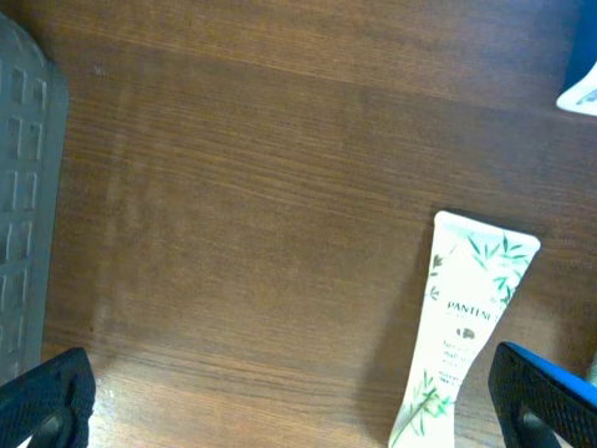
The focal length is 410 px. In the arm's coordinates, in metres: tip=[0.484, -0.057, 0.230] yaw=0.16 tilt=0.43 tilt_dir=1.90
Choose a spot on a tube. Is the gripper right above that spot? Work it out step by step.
Tube: at (483, 254)
Going straight down, the gripper lands at: (316, 258)
Gap right in the picture ~ 0.122 m
Gap up in the picture ~ 0.008 m
Picture right, in the arm's axes = (cos(yaw), sin(yaw)) = (cos(0.16), sin(0.16)) = (0.987, 0.159)
Picture up, in the arm's axes = (-sin(yaw), cos(yaw)) = (-0.159, 0.987)
Move = gap right * picture right + gap up * picture up = 0.122 * (0.987, 0.159) + 0.008 * (-0.159, 0.987) = (0.119, 0.027) m
Goal = tip + move = (0.484, -0.057) + (0.119, 0.027) = (0.603, -0.030) m
Distance to move = sqrt(0.119**2 + 0.027**2) = 0.122 m
Lined up (within 0.02 m)? 0.122 >= 0.02, so no
